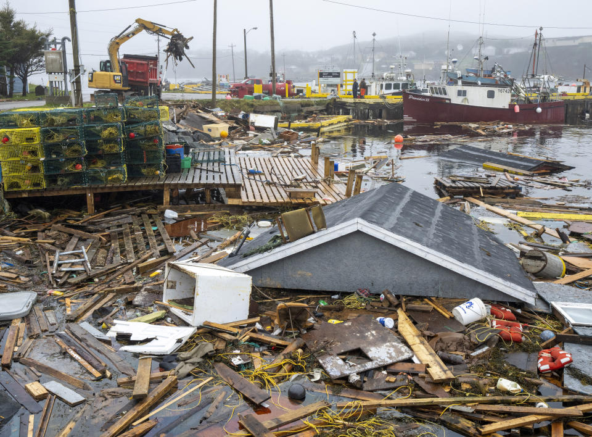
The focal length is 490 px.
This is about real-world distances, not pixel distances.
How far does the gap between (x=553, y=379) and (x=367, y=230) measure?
2703 millimetres

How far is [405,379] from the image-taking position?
16.8ft

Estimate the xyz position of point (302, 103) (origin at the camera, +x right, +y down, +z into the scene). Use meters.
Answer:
(0.61, -10.84, 45.72)

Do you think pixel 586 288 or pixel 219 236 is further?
pixel 219 236

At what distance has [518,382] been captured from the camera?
5.15 metres

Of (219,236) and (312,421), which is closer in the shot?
(312,421)

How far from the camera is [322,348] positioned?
5.68 metres

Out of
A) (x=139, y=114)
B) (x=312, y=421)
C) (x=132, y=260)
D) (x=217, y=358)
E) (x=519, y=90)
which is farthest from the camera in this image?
(x=519, y=90)

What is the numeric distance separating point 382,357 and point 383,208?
279 cm

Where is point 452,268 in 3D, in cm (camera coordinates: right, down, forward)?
(209, 67, 650)

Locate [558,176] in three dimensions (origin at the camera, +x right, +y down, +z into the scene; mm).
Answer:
(10217, -1645, 18891)

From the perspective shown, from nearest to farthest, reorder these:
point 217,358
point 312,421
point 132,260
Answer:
point 312,421
point 217,358
point 132,260

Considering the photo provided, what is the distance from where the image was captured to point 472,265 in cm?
655

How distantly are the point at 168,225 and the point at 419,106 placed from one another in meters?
35.9

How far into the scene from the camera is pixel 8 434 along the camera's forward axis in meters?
4.50

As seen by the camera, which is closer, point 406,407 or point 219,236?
point 406,407

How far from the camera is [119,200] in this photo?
12547 mm

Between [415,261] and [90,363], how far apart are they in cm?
427

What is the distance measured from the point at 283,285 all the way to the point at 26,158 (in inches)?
280

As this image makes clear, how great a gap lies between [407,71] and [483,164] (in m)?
36.8

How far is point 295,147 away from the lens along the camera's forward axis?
25.0m

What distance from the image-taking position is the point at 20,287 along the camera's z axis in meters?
7.66

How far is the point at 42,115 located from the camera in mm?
10836
